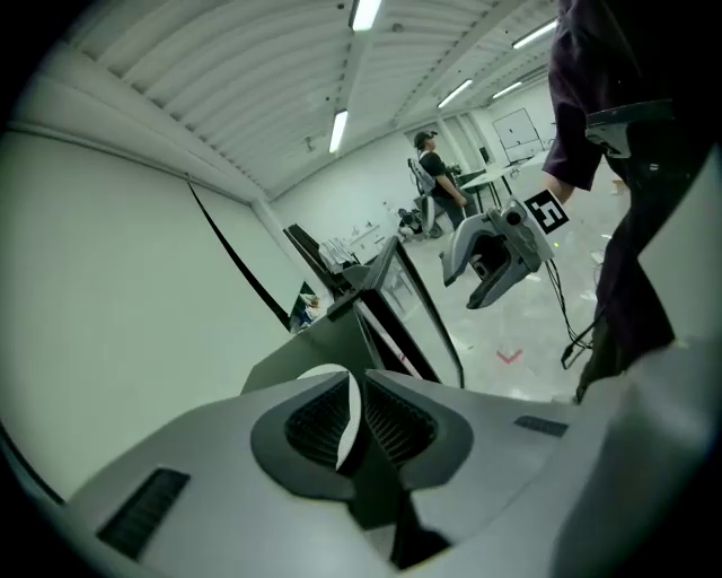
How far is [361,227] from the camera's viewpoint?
164.83 inches

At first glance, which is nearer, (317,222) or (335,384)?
(335,384)

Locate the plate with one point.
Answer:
(354, 418)

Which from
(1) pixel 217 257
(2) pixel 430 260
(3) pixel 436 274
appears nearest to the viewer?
(1) pixel 217 257

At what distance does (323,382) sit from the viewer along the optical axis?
0.09m

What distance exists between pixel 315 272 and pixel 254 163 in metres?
2.30

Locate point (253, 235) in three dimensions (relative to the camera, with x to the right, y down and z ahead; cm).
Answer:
(-148.3, -72.5, 209.2)

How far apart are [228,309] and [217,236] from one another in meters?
0.83

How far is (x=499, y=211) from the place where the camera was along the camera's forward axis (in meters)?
0.18

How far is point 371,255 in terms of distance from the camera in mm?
4131

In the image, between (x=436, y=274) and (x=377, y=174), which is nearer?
(x=436, y=274)

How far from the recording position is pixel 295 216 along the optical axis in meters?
3.78

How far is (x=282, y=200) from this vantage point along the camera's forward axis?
363.7cm

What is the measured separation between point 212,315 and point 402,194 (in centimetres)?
476.9

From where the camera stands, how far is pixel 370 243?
406.5cm

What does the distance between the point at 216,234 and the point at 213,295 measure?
2.564ft

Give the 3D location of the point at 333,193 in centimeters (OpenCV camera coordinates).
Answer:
(-65.6, -231.4, 386.1)

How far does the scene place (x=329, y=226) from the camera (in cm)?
402.0
